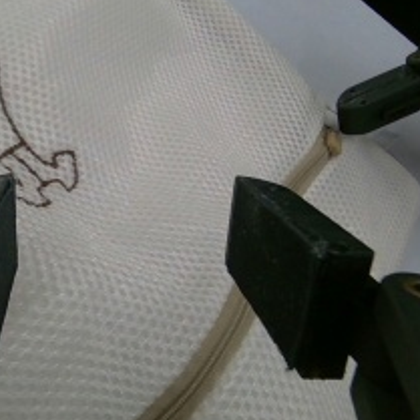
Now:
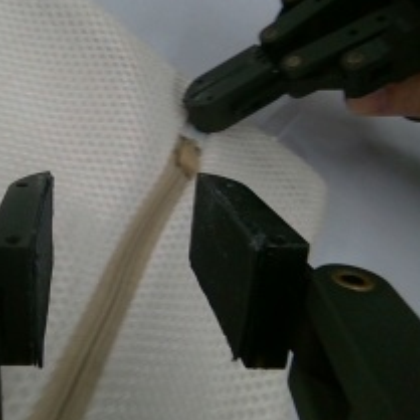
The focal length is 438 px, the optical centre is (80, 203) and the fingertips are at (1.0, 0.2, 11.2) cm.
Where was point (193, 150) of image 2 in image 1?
[338, 138]
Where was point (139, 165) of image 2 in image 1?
[290, 146]
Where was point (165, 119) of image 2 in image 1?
[312, 116]
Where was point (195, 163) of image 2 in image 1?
[339, 149]
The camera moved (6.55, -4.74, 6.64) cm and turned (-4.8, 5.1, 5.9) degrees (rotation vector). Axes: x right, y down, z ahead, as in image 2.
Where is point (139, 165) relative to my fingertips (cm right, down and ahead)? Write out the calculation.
Same point in image 1: (290, 146)
Lens distortion: small
Corrected for the turn = (290, 146) rotated by (4.8, -5.1, -5.9) degrees = (238, 92)
Shift in x = 238 − 139 = 99 px
Pixels from centre = 238 − 80 = 158 px
Depth = (focal length × move right − pixels from centre × move ahead) / shift = (438 × 6.55 − 158 × 6.64) / 99 = (2868.9 − 1049.12) / 99 = 1819.78 / 99 = 18.4 cm
Right of the camera = (x − centre x) × depth / focal length = (139 − 80) × 18.4 / 438 = 2.5 cm
Down from the camera = (y − centre y) × depth / focal length = (165 − 203) × 18.4 / 438 = -1.6 cm
From the fingertips = (right, down, depth) − fingertips = (2.5, -1.6, 18.4) − (1.0, 0.2, 11.2) = (1.5, -1.8, 7.2) cm
Between the fingers? no
